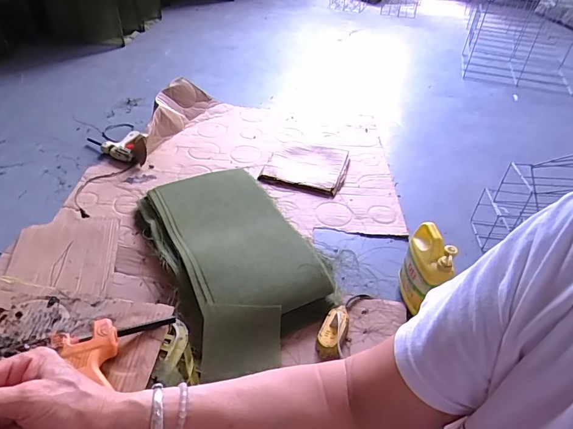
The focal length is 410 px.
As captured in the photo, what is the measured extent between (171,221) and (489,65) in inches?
82.50

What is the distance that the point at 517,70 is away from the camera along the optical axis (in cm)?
225.2

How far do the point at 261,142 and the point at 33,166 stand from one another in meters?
0.81

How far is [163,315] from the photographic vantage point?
0.61 m

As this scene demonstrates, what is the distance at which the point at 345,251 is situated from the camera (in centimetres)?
119.2

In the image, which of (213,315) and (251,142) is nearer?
(213,315)

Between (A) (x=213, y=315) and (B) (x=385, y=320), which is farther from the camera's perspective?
(B) (x=385, y=320)

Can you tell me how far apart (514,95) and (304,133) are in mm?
1192

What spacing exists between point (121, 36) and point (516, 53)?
89.66 inches

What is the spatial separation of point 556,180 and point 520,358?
985 mm

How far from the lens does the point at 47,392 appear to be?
29.5 cm

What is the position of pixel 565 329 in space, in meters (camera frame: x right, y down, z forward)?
(0.157, 0.065, 0.229)

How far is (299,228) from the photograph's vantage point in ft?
4.14

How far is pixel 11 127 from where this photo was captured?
61.22 inches

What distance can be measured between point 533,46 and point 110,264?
2533 mm

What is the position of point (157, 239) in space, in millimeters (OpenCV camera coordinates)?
(-349, 69, 1105)

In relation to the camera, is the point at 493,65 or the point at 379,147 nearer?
the point at 379,147

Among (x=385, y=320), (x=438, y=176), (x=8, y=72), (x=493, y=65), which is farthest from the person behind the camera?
(x=493, y=65)

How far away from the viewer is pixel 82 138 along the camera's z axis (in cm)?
155.8

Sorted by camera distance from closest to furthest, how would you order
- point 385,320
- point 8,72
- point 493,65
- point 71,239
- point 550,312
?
point 550,312 → point 385,320 → point 71,239 → point 8,72 → point 493,65

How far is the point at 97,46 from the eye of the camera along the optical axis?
89.88 inches

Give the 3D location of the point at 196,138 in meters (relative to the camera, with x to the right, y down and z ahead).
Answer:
(-0.354, -0.302, 1.608)

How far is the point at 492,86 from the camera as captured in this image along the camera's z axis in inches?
84.98
